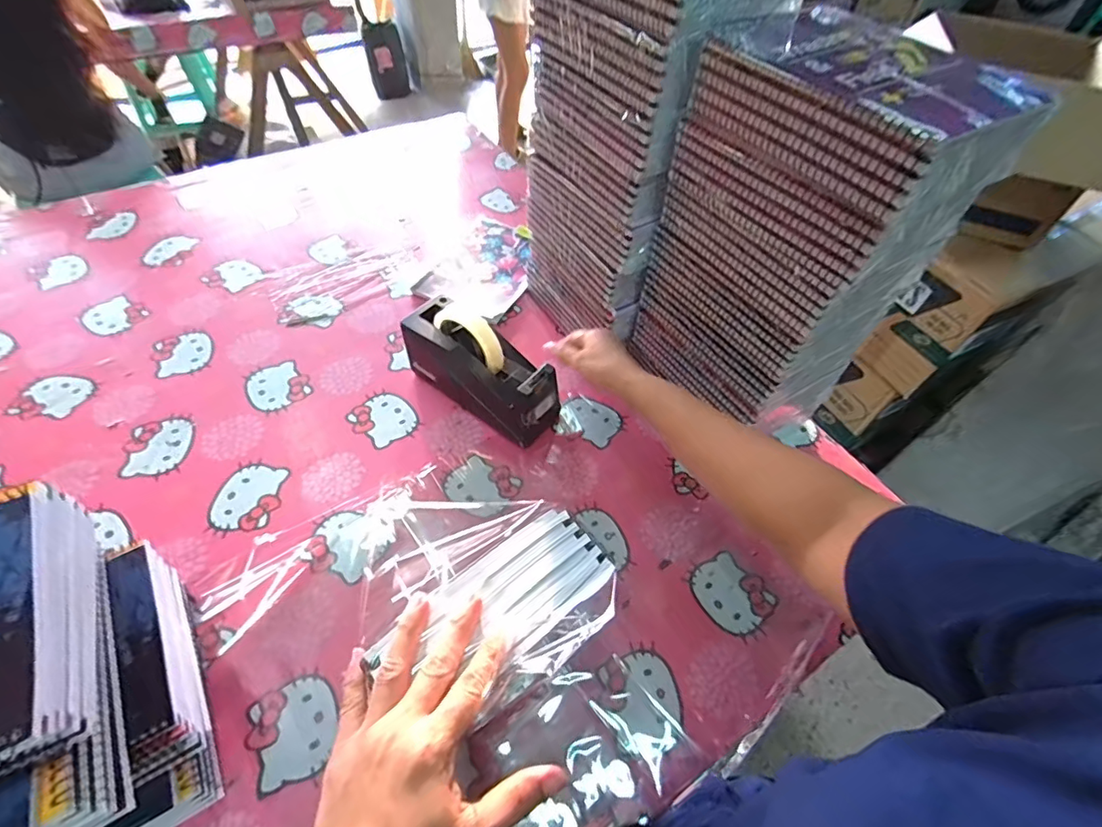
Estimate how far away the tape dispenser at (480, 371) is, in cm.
62.1
